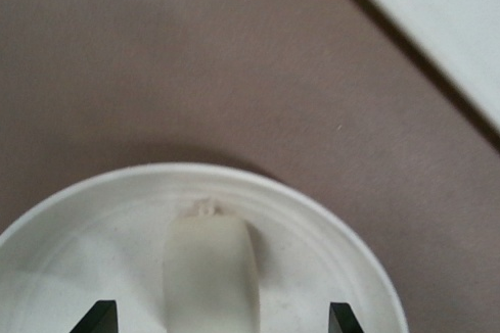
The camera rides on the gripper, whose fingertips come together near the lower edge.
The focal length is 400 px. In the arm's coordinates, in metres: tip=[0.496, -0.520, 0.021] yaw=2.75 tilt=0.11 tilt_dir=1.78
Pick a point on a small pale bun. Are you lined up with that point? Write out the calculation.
Small pale bun: pixel (210, 288)
Going straight down, the gripper lands at: (222, 326)
Gap right in the picture: about -0.005 m
Gap up in the picture: about 0.016 m
Picture right, in the arm's axes = (cos(yaw), sin(yaw)) = (cos(2.75), sin(2.75)) = (-0.924, 0.382)
Picture up, in the arm's axes = (-sin(yaw), cos(yaw)) = (-0.382, -0.924)
Move = gap right * picture right + gap up * picture up = -0.005 * (-0.924, 0.382) + 0.016 * (-0.382, -0.924) = (-0.001, -0.017) m
Goal = tip + move = (0.496, -0.520) + (-0.001, -0.017) = (0.495, -0.537) m
Distance to move = sqrt((-0.001)^2 + (-0.017)^2) = 0.017 m
Lined up (within 0.02 m)? 0.017 < 0.02, so yes
